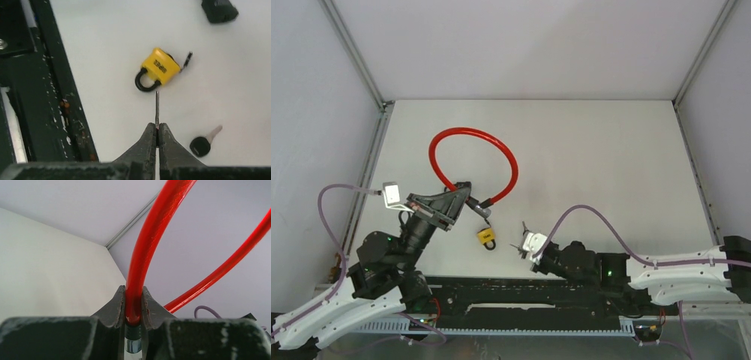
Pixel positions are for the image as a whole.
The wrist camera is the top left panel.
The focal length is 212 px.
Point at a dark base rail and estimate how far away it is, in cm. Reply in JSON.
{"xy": [47, 58], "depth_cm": 28.9}
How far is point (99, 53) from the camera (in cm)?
31.0
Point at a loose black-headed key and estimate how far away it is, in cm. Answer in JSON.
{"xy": [201, 144], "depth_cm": 28.2}
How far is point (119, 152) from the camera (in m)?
0.263
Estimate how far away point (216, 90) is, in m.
0.331
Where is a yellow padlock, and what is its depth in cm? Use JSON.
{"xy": [158, 69], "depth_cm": 29.2}
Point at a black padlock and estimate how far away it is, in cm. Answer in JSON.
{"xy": [218, 7], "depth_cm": 37.1}
